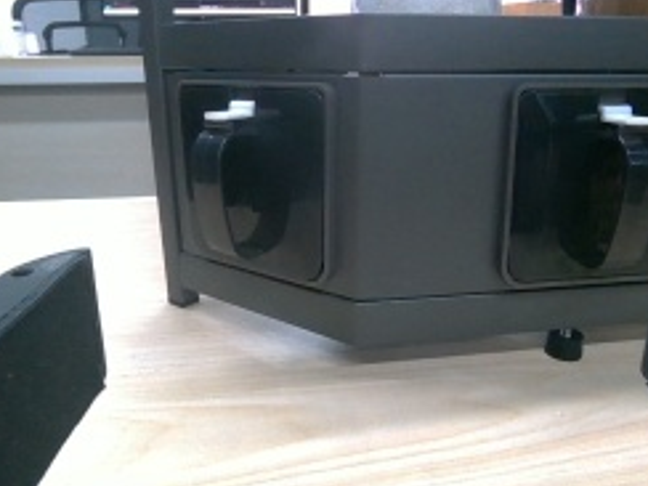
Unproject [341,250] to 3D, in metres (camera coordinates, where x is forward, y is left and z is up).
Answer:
(0.184, -0.005, -0.002)

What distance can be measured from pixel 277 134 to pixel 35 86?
59.72 inches

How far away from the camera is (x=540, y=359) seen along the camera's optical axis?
207mm

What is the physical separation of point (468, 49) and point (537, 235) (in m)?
0.065

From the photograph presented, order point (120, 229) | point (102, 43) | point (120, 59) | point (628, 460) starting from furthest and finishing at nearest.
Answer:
point (102, 43), point (120, 59), point (120, 229), point (628, 460)

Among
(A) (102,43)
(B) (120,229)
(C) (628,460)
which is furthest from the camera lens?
(A) (102,43)

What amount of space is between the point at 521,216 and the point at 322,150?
69 mm

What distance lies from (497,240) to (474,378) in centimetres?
4.7

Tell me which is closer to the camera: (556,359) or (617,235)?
(617,235)

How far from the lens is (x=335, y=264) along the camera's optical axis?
7.33 inches

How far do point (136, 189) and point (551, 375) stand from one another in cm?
156.3

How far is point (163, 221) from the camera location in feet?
0.768

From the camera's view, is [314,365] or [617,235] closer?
[617,235]

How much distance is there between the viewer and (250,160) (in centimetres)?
18.1

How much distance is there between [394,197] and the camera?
0.584 feet

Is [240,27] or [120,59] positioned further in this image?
[120,59]

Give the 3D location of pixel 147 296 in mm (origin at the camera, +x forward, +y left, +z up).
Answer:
(258, 79, -24)

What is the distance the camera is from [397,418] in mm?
174

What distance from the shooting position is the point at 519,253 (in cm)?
19.3

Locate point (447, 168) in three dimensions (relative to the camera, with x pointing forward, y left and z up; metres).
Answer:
(0.180, -0.038, 0.023)

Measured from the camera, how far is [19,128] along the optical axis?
1.484 m

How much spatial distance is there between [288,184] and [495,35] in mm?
78

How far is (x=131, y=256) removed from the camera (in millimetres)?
309
